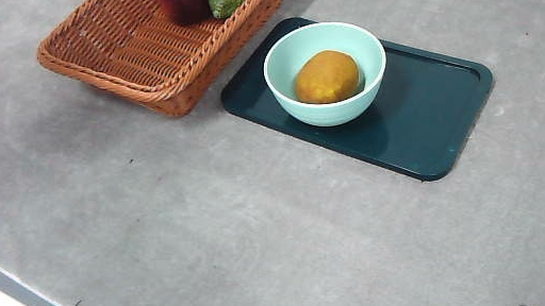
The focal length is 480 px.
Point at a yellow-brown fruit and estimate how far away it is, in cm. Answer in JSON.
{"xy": [327, 78], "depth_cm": 47.4}
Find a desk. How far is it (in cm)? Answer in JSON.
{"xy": [337, 272], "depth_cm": 41.4}
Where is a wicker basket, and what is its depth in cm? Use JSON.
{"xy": [147, 46], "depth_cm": 58.6}
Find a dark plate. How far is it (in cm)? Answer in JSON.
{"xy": [433, 115], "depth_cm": 49.4}
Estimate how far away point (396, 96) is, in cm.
51.5
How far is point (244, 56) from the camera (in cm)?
57.3
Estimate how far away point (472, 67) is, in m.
0.521
